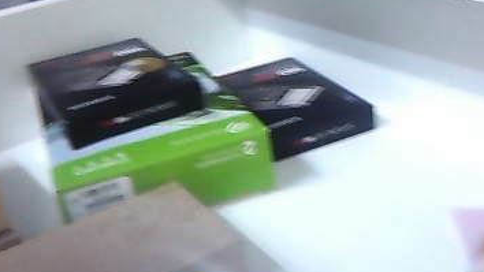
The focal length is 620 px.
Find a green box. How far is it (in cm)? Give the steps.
Position in the image: (213, 149)
Opposite edges: (50, 156), (255, 117)
Apparent size = √((255 − 50)² + (156 − 117)²) = 209 px
Actual size ≈ 14.1 cm
Depth = focal length × actual size ÷ apparent size = 620 × 14.1 ÷ 209 = 41.8 cm
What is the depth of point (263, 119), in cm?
48.9
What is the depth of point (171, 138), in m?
0.422
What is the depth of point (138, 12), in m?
0.570
